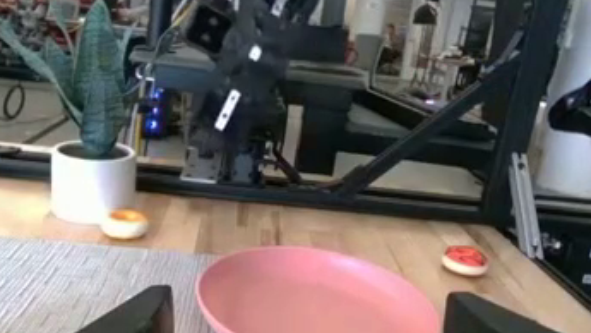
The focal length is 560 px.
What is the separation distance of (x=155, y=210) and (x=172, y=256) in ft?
0.443

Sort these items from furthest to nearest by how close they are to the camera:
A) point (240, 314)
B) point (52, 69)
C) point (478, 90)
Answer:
point (478, 90)
point (52, 69)
point (240, 314)

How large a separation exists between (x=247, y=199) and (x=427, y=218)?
240 mm

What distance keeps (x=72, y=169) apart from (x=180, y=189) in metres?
0.161

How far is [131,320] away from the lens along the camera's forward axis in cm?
8.5

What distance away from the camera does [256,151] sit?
0.726 meters

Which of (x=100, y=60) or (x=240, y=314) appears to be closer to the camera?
(x=240, y=314)

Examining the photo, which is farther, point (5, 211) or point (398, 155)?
point (398, 155)

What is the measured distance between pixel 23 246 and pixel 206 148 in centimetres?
28.1

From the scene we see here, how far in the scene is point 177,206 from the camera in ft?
2.131

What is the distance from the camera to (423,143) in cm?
74.8

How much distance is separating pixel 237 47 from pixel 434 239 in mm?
322

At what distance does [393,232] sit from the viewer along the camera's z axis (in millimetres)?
674

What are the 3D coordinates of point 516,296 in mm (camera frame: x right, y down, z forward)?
(218, 128, 549)

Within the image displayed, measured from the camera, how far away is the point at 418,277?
568 mm

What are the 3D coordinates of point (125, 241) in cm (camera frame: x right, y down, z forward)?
(-17.1, 7.5, 54.5)

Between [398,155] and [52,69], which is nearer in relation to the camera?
[52,69]

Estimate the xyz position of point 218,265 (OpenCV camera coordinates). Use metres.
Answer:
(-0.064, 0.081, 0.449)

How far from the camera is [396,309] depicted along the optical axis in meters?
0.440

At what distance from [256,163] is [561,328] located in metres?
0.403

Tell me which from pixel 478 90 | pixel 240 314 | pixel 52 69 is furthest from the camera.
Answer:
pixel 478 90

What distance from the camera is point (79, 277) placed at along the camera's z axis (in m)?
0.455

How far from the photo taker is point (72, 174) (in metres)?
0.574
